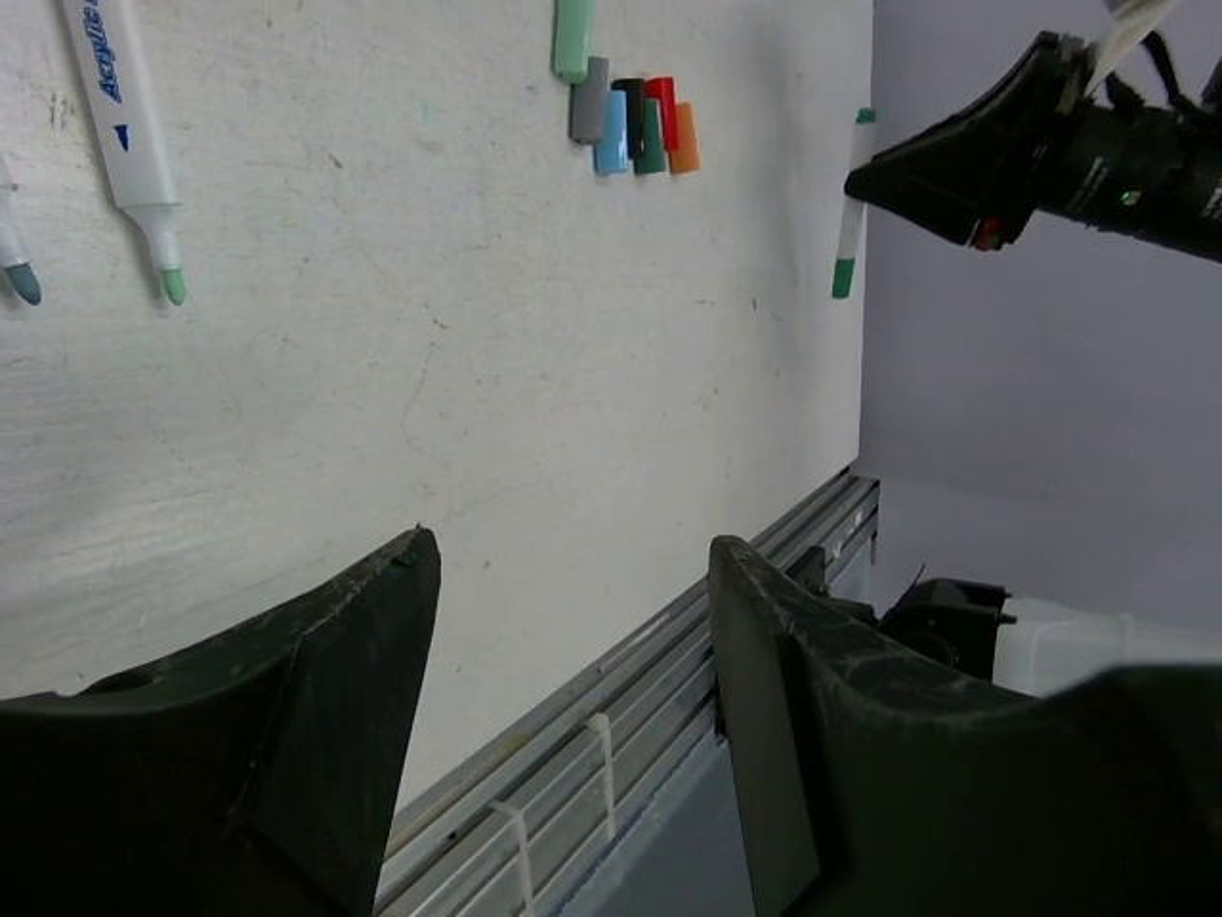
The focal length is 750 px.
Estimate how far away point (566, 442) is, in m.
0.31
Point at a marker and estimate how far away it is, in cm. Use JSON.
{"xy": [111, 62], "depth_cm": 14.5}
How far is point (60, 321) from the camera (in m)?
0.15
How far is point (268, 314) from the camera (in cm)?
18.9
